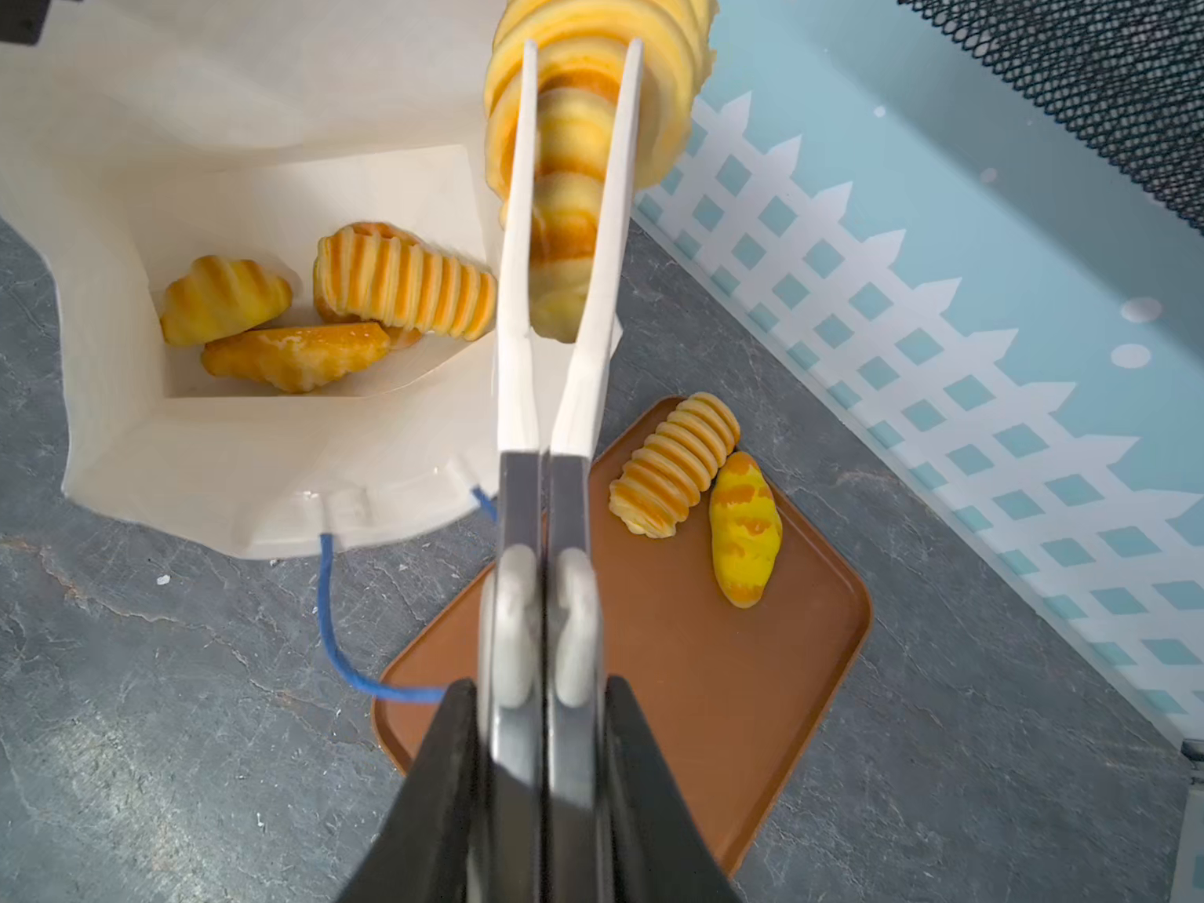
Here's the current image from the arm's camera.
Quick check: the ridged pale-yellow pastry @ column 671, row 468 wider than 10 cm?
nope

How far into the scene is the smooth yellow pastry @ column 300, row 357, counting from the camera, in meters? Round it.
It's about 0.40 m away.

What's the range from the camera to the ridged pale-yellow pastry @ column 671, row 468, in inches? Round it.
Roughly 18 in from the viewpoint.

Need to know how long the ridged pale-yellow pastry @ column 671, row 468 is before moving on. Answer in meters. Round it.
Best guess, 0.14 m.

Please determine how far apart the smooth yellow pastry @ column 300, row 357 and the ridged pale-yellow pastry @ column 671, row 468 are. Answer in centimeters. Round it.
Around 31 cm, point to point.

